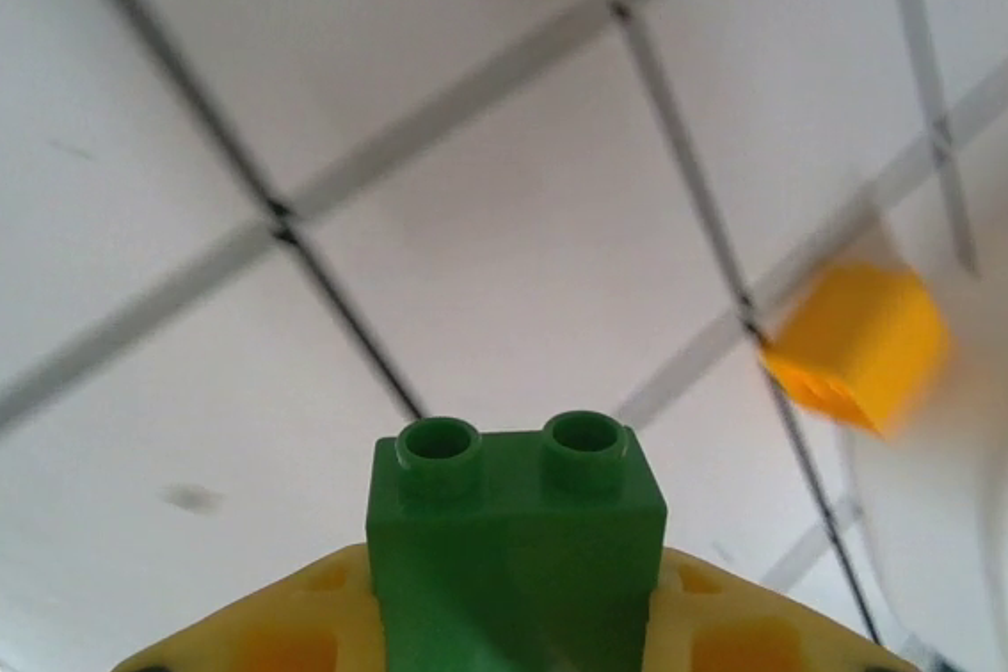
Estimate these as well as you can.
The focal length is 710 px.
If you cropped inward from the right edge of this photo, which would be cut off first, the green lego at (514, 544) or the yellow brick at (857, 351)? the yellow brick
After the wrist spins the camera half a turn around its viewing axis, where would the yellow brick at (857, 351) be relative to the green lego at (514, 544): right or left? left
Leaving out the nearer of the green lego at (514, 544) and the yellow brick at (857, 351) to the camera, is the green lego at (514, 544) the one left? no
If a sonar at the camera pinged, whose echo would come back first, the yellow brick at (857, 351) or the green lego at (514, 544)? the green lego
